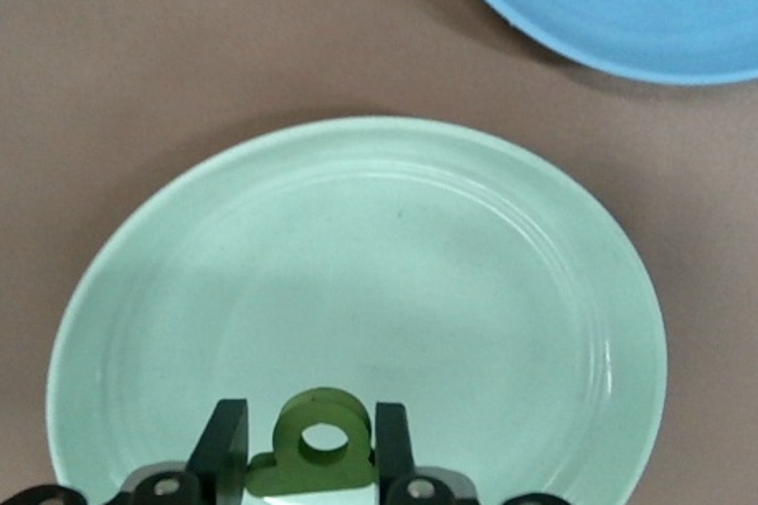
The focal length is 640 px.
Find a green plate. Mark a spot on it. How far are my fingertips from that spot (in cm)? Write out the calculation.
Where the fingertips would meet: at (310, 456), depth ≈ 16.4 cm
Green plate: at (416, 264), depth ≈ 21.4 cm
Ahead = object depth - fingertip depth = 21.4 - 16.4 = 5.0 cm
Right of the fingertips ≈ 3.2 cm
Down from the fingertips ≈ -4.6 cm
Total distance = √(ahead² + right² + down²) = √(5.0² + 3.2² + (-4.6)²) = 7.5 cm
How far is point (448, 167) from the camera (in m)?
0.20
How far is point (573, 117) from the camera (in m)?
0.21
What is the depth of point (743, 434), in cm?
25.6
